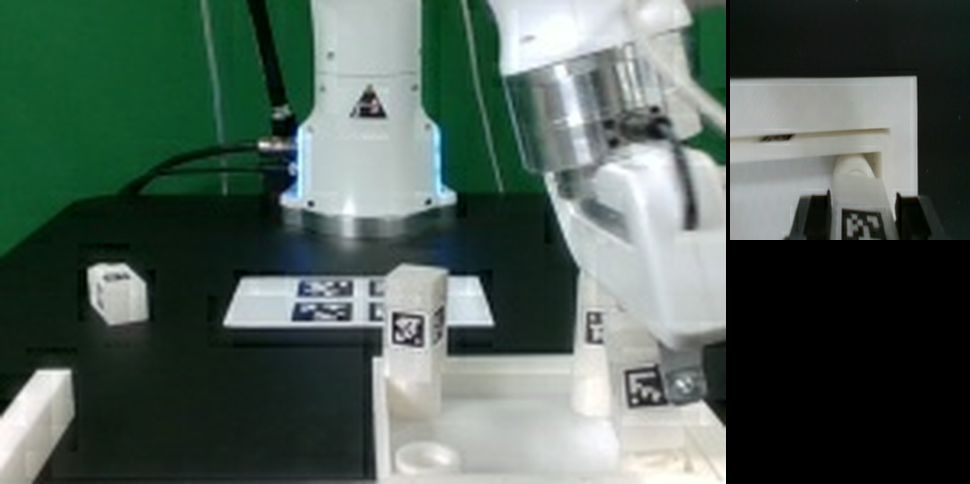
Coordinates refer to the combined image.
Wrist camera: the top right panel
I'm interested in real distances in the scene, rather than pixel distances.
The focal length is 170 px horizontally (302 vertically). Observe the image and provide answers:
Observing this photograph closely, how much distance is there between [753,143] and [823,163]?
5.3 cm

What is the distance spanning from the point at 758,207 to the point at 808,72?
74 millimetres

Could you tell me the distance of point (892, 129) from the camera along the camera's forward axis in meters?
0.120

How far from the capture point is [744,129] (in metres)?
0.110

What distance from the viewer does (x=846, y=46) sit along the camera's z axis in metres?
0.142

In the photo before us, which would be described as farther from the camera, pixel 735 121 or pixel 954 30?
pixel 954 30

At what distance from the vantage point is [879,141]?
0.120m

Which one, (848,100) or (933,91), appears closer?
(848,100)

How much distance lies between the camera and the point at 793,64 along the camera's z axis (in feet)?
0.453

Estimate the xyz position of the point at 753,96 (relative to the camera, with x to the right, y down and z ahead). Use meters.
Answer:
(-0.063, -0.008, 0.109)

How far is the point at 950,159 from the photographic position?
0.157 metres

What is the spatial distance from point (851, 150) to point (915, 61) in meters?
0.077

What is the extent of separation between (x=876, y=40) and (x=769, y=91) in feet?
0.285

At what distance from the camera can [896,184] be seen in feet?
0.402

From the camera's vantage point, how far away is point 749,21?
0.436ft

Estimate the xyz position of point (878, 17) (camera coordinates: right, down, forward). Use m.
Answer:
(0.023, -0.048, 0.144)

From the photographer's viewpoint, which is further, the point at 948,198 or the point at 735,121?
the point at 948,198
